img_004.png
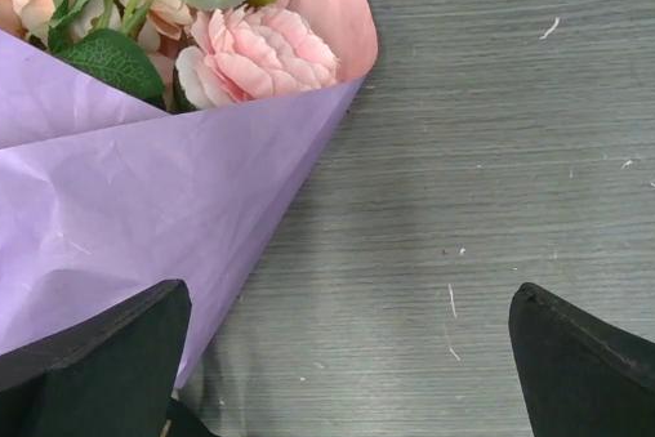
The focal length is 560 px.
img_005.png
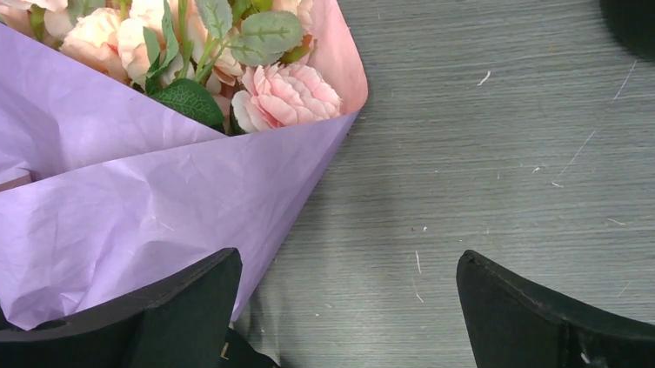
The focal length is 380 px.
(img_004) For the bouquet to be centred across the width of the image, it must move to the right.
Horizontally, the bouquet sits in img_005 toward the left.
